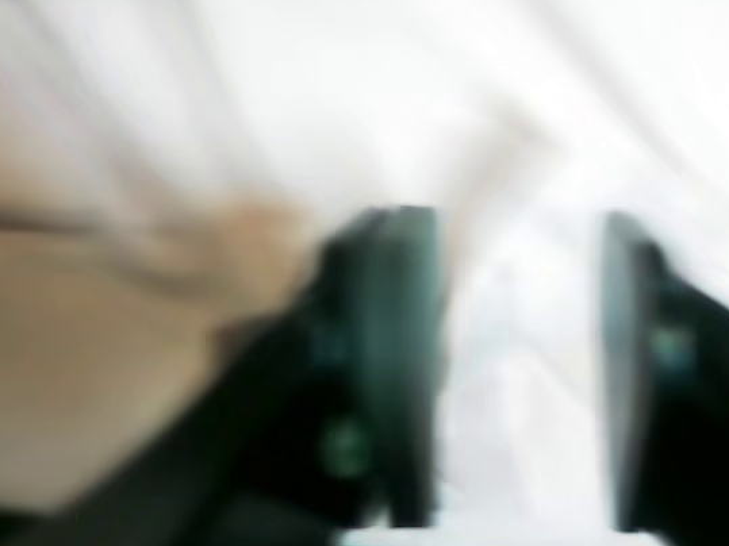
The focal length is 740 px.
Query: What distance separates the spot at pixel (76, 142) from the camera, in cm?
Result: 20.4 centimeters.
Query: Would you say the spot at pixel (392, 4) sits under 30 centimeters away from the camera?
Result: Yes.
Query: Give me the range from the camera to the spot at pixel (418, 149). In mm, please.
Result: 199 millimeters.
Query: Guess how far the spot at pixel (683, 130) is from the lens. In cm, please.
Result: 19.2 centimeters.
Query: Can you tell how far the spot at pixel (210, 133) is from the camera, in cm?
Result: 20.3 centimeters.
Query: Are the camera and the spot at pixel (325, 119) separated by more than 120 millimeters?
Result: Yes.
